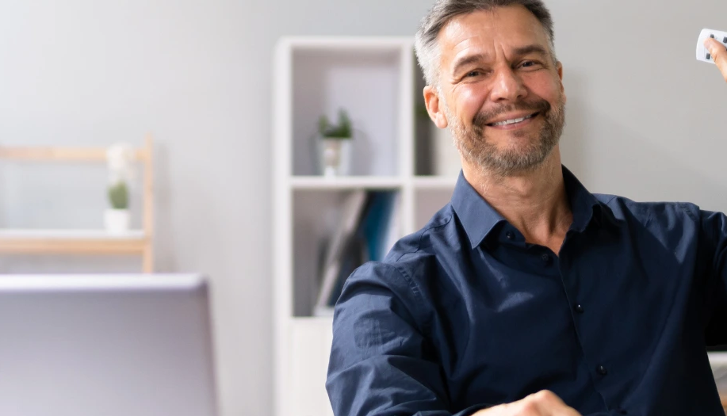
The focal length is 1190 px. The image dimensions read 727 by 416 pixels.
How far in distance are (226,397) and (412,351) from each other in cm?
210

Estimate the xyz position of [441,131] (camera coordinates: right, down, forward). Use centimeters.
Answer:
(23, -22, 342)

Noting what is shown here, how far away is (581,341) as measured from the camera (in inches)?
65.8

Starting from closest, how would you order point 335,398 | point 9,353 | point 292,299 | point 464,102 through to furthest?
point 9,353, point 335,398, point 464,102, point 292,299

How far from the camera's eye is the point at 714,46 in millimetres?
1570

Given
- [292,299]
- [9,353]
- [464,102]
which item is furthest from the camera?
[292,299]

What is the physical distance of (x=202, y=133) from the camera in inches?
144

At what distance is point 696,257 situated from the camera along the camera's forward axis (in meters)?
1.76

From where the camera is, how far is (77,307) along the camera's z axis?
0.90 metres

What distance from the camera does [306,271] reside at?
3553 mm

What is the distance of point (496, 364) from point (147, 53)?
7.51 feet

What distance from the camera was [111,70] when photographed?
367 cm

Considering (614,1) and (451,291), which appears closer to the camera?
(451,291)

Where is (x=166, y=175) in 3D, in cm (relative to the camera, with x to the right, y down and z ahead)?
(-59, -10, 367)

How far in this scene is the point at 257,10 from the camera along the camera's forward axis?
144 inches

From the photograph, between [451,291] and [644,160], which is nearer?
[451,291]

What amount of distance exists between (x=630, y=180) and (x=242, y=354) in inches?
50.8

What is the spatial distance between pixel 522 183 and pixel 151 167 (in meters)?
1.91

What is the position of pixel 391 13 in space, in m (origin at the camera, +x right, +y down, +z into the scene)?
(0.09, -0.60, 3.65)

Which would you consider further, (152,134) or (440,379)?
(152,134)

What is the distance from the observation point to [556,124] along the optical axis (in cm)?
186

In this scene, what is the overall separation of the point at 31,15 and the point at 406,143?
1.23m

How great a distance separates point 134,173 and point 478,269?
82.9 inches
